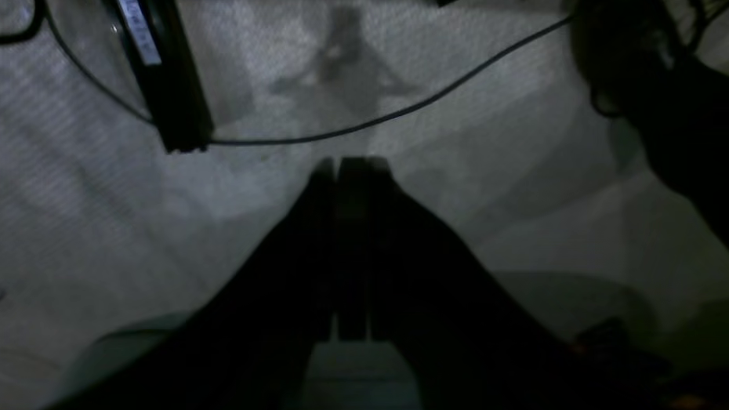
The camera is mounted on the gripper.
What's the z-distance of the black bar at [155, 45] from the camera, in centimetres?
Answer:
39.9 centimetres
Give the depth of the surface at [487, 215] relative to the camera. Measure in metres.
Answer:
0.605 metres
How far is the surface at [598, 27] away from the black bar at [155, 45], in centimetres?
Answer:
41.8 centimetres
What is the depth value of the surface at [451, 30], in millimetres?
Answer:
433 millimetres
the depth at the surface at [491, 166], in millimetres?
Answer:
548 millimetres
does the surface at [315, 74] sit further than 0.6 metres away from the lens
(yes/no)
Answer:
no
